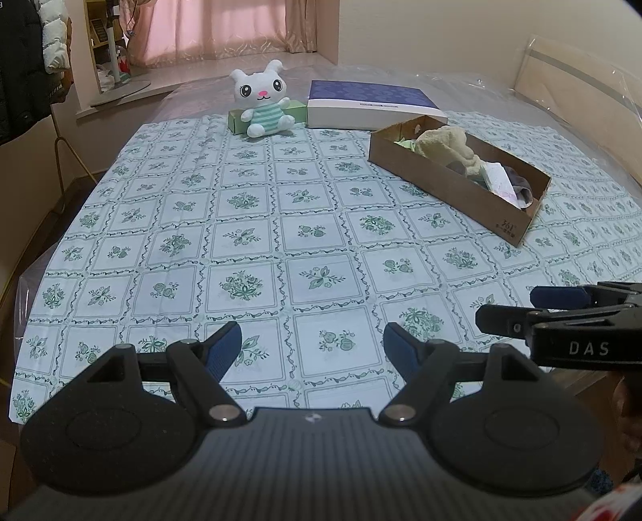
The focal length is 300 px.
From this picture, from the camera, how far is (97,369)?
0.069m

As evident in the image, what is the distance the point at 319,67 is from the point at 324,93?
0.613 metres

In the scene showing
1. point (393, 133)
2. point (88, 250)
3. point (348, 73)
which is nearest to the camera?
point (88, 250)

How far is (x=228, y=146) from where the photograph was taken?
0.619 m

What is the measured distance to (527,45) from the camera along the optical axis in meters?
1.170

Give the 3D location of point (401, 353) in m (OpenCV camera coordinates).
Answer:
(0.036, 0.041, 0.114)

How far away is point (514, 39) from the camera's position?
1.159 meters

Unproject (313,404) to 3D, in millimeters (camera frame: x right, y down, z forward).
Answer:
(1, 144, 262)

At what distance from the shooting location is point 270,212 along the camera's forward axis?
1.489 ft

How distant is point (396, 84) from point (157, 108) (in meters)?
0.916

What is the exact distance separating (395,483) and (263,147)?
25.43 inches

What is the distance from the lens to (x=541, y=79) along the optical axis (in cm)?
116.2

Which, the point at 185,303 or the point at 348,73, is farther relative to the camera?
the point at 348,73

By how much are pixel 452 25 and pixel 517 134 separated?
94.8cm

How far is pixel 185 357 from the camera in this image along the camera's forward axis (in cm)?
8.4

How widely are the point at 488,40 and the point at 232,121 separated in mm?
1636

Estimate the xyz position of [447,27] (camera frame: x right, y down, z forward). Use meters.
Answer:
(0.739, -1.239, 1.154)

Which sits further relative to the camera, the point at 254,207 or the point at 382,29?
the point at 382,29

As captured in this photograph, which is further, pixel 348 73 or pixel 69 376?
pixel 348 73

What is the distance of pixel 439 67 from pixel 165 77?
160.2 cm

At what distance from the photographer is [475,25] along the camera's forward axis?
1130 mm

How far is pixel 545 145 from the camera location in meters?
0.752

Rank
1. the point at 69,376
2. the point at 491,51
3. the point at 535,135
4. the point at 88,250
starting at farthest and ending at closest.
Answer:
1. the point at 491,51
2. the point at 535,135
3. the point at 88,250
4. the point at 69,376
